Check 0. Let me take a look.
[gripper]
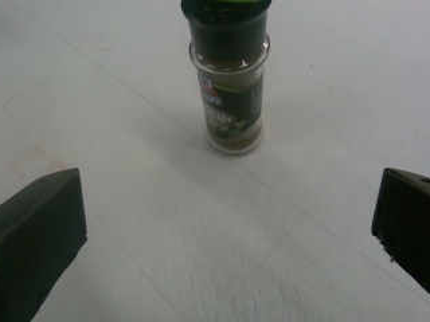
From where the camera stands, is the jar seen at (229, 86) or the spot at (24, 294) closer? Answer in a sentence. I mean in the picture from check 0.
The nearer one is the spot at (24, 294).

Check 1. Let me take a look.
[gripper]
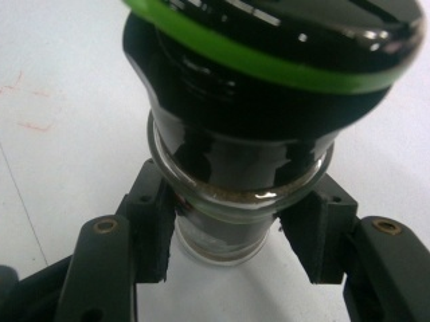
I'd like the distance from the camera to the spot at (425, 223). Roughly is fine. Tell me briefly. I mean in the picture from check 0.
3 inches, roughly.

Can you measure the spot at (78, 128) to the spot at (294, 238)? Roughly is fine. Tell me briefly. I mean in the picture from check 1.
Around 5 inches.

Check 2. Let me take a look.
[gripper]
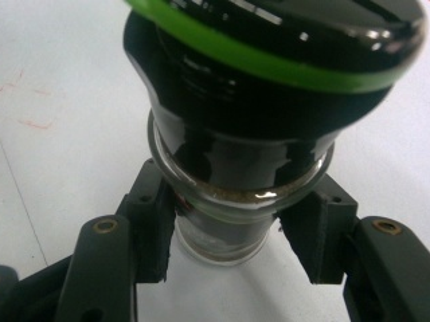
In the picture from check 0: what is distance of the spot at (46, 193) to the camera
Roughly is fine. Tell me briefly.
About 3 inches.

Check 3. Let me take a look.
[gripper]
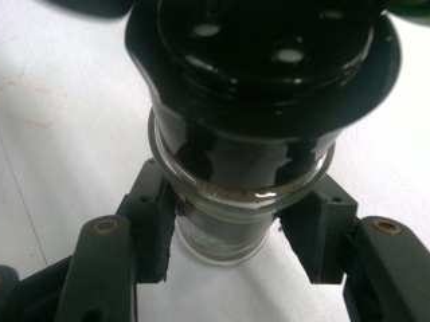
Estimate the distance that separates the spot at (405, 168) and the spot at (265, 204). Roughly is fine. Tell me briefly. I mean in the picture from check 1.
Best guess: 5 inches.

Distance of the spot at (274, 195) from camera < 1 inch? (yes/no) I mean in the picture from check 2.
no

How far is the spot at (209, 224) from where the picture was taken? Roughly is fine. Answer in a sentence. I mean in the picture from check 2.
It's 3 inches away.

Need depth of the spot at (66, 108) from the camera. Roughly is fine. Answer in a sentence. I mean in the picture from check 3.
The depth is 6 inches.

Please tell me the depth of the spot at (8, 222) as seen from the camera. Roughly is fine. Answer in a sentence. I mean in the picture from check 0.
It's roughly 2 inches from the lens.

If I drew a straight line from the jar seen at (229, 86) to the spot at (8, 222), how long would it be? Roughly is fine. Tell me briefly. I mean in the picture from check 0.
Estimated: 5 inches.

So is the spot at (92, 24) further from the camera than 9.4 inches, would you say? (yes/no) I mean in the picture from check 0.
yes

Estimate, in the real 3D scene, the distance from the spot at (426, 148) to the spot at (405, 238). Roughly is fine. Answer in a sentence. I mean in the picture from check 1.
I'd say 5 inches.

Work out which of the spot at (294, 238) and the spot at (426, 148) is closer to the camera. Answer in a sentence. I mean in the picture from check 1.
That's the spot at (294, 238).

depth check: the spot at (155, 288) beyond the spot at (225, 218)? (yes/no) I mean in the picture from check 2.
yes

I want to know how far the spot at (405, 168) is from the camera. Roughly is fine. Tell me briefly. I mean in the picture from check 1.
Close to 6 inches.

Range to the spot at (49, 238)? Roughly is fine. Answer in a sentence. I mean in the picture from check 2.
I'd say 5 inches.

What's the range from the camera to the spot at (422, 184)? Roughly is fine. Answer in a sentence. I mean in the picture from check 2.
The camera is 6 inches from the spot at (422, 184).

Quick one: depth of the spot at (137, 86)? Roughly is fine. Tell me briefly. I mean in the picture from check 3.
About 7 inches.

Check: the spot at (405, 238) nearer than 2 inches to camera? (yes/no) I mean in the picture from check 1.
no

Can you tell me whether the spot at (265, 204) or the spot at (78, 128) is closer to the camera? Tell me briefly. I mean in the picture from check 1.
The spot at (265, 204), it seems.

